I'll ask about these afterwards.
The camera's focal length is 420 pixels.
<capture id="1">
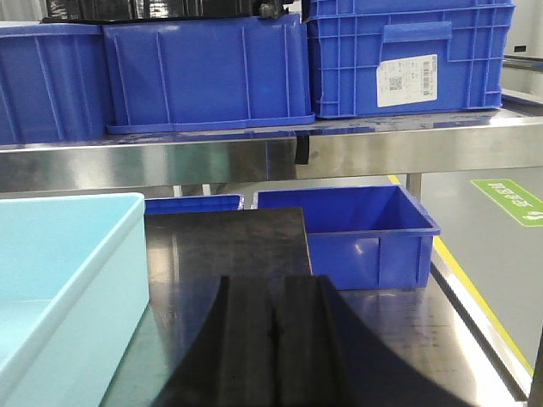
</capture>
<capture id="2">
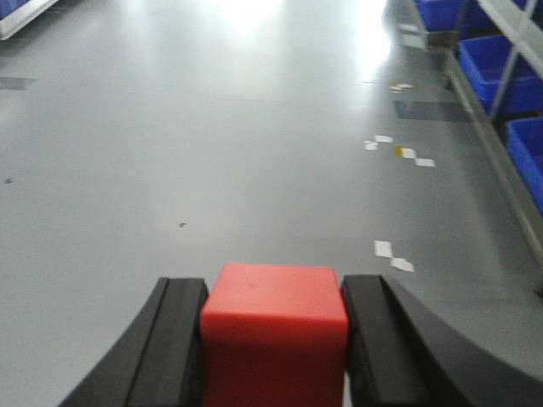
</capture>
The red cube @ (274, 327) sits 105mm from the camera.
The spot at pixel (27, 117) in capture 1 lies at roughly 598mm from the camera.
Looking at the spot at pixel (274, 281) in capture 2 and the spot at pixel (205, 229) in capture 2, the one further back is the spot at pixel (205, 229) in capture 2.
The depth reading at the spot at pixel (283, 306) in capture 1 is 102mm.
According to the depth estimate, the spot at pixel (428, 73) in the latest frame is 2376mm from the camera.
